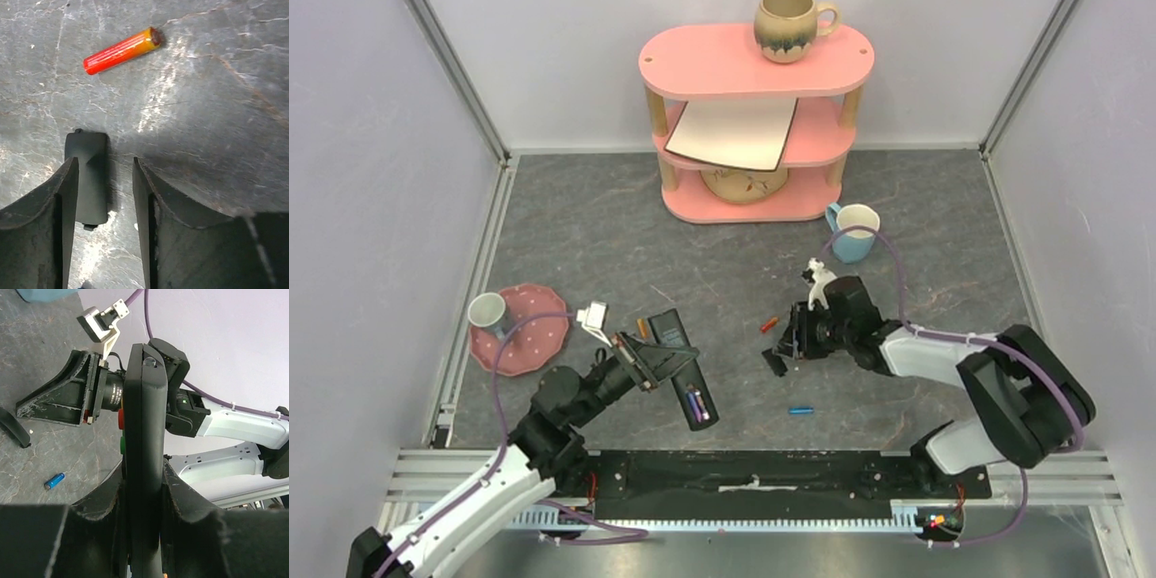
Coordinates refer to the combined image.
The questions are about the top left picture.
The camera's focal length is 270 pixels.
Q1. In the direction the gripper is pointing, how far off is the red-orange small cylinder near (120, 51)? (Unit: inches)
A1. Approx. 1.4 inches

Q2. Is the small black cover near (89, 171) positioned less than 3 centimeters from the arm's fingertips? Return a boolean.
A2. True

